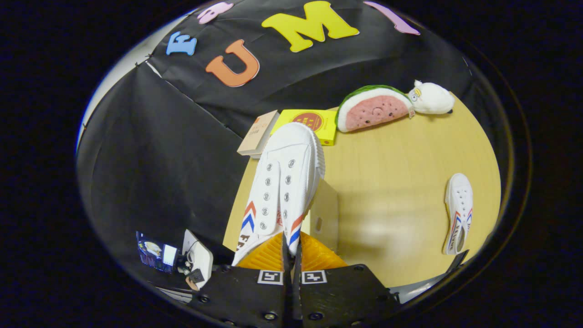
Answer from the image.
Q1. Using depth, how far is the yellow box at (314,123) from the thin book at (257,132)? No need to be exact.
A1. around 0.30 m

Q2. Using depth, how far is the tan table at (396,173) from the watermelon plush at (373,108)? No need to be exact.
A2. around 0.25 m

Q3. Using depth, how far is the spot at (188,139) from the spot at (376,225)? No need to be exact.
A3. around 1.17 m

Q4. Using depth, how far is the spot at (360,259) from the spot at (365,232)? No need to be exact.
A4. around 0.09 m

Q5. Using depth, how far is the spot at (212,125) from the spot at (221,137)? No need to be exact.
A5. around 0.13 m

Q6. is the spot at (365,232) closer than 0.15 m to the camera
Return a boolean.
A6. false

